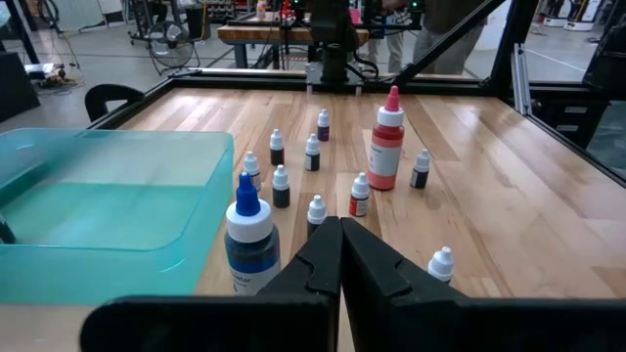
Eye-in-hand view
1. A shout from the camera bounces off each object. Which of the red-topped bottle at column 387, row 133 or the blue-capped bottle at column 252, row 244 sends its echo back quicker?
The blue-capped bottle.
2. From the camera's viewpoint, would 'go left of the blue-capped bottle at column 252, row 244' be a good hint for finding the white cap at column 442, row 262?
No.
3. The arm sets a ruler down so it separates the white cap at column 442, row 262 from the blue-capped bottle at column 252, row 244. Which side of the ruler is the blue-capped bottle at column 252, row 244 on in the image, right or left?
Left.
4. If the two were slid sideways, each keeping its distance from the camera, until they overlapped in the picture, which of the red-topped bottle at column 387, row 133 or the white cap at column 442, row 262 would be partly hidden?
The red-topped bottle.
